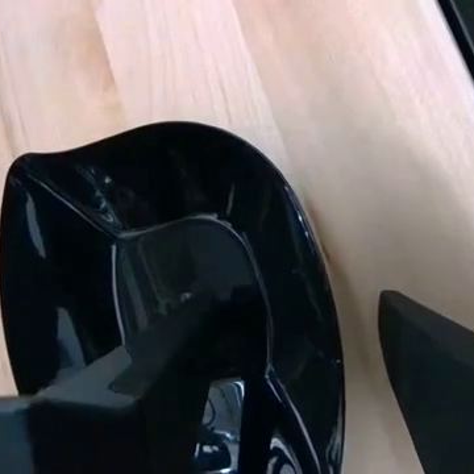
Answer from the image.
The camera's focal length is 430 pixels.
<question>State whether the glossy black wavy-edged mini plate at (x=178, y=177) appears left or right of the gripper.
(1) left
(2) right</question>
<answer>1</answer>
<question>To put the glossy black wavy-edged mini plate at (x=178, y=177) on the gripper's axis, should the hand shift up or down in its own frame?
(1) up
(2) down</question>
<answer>1</answer>
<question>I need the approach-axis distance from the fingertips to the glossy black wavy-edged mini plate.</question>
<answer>14 millimeters</answer>
